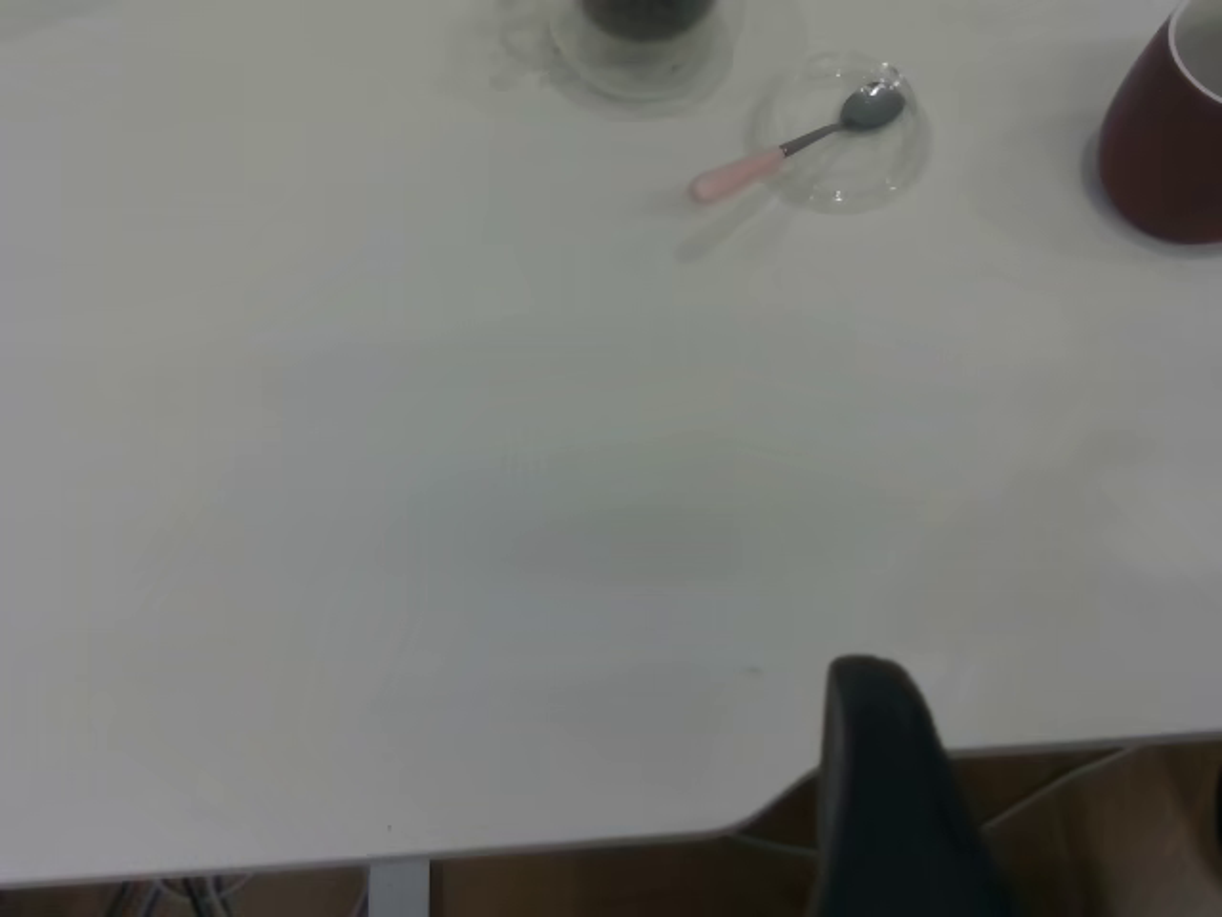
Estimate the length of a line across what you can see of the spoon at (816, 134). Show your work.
Physical size ≈ 11.9 cm
Edges: (693, 196), (900, 93)
Size in the image = √((900 - 693)² + (196 - 93)²) = 231 px
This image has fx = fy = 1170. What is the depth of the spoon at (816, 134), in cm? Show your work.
Distance from the camera = focal length · physical size / size in the image = 1170 · 11.9 / 231 = 60.3 cm
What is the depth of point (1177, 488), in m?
0.503
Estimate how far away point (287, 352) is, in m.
0.540
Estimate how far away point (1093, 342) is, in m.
0.533
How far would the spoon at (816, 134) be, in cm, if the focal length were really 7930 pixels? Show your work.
Distance from the camera = focal length · physical size / size in the image = 7930 · 11.9 / 231 = 408.5 cm
